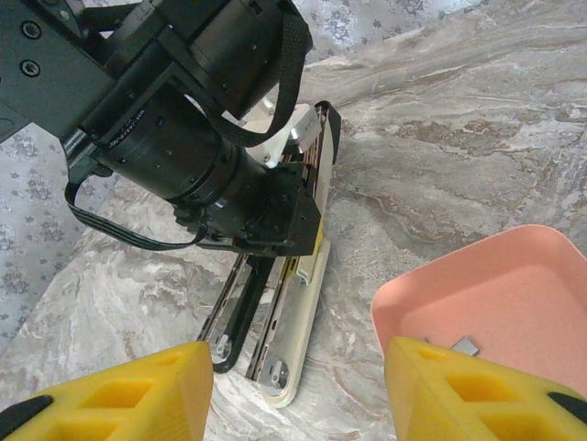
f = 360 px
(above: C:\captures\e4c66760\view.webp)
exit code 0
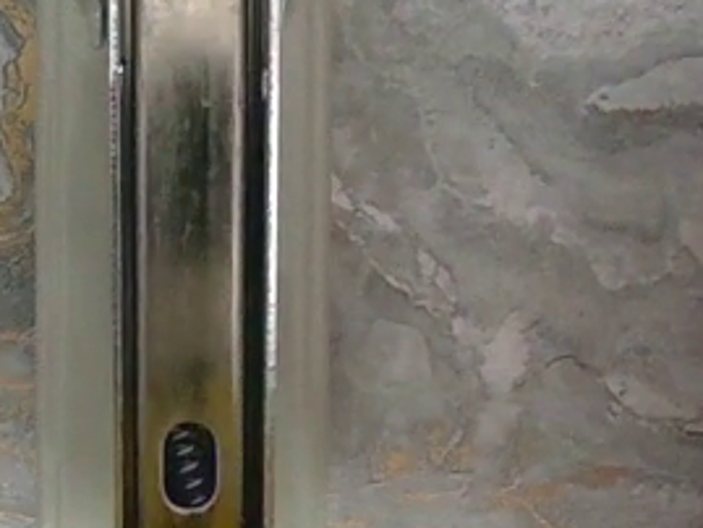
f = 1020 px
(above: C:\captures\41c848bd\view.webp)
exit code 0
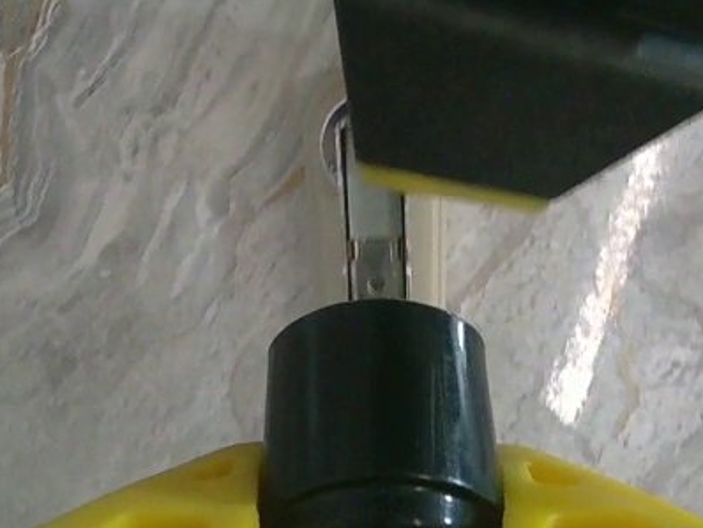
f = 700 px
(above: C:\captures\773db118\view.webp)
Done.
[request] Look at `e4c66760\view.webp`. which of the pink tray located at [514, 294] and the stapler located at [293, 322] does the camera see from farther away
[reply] the stapler
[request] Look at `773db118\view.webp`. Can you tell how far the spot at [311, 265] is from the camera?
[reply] about 19 centimetres
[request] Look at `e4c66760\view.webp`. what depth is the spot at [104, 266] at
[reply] about 59 centimetres
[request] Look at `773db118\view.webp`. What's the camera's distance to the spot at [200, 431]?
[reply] about 20 centimetres
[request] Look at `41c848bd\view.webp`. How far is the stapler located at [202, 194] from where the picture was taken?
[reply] about 9 centimetres
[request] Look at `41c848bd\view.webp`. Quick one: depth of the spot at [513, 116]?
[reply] about 13 centimetres
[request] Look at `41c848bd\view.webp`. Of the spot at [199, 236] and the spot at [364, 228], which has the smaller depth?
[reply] the spot at [199, 236]
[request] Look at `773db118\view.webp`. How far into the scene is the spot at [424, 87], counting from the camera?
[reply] about 10 centimetres
